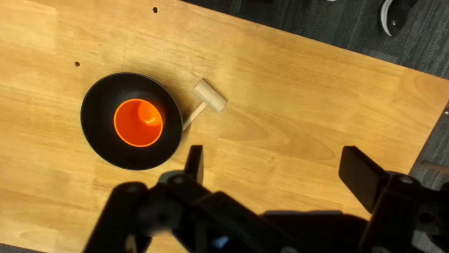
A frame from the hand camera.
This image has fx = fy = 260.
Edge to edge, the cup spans 9 centimetres.
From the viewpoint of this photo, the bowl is 48 centimetres away.
